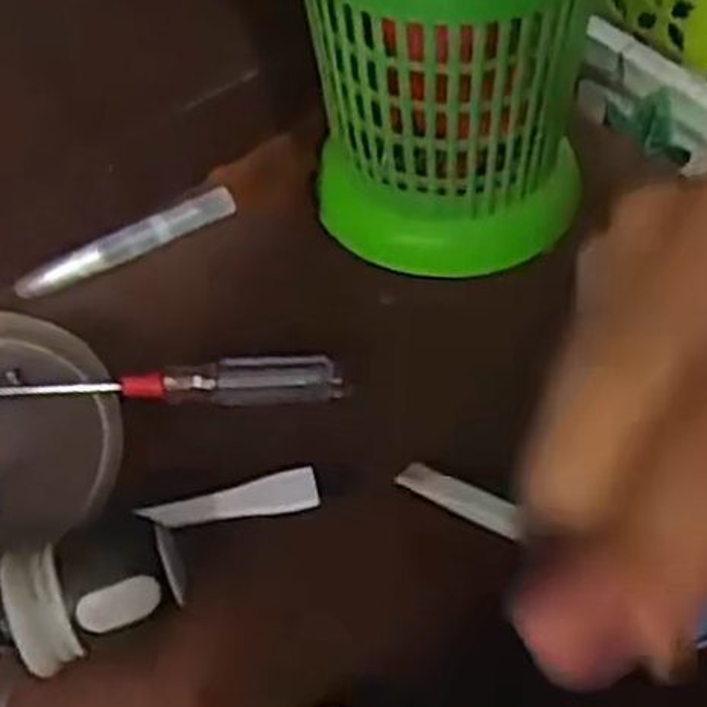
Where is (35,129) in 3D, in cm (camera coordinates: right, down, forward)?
(-12.6, -8.9, 41.7)

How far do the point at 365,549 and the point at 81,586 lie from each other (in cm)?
9.4

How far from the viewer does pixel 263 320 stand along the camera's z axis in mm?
427

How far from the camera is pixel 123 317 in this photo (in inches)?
16.79

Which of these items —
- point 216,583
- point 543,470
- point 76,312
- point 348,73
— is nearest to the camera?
point 543,470

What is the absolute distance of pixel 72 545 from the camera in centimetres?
32.6

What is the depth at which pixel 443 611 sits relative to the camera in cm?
33.4

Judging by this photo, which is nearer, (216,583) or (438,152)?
(216,583)

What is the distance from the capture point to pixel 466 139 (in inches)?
15.36

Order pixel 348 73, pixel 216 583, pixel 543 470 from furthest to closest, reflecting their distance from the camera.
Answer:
pixel 348 73
pixel 216 583
pixel 543 470

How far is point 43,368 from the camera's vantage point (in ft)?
1.35

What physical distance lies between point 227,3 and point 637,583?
34.2 centimetres

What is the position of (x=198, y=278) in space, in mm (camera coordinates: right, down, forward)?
(-65, -32, 440)

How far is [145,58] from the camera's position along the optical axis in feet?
1.40

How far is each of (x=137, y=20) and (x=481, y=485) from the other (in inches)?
8.86

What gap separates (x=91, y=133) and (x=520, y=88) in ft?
0.59

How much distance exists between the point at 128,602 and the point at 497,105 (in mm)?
213

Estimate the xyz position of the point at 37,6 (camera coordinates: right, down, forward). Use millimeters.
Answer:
(-116, -128, 385)

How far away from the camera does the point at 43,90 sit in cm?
40.9

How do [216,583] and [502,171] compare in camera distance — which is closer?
[216,583]

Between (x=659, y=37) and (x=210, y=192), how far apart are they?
21.9 centimetres

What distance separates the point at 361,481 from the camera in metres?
0.37
